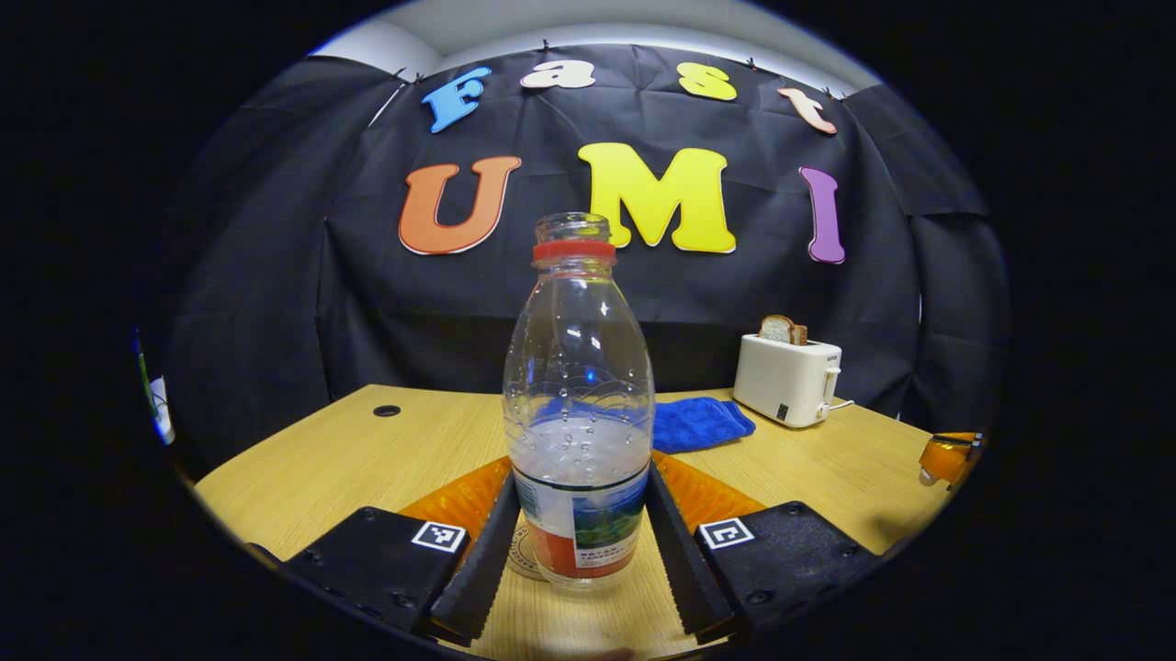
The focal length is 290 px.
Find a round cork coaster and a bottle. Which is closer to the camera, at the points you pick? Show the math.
Round cork coaster: pixel (520, 549), depth ≈ 14.3 cm
Bottle: pixel (577, 377), depth ≈ 9.4 cm
Depths: 9.4 < 14.3
Answer: bottle
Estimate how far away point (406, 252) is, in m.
0.515
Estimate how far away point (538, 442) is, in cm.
9.5
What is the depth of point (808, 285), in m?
0.531
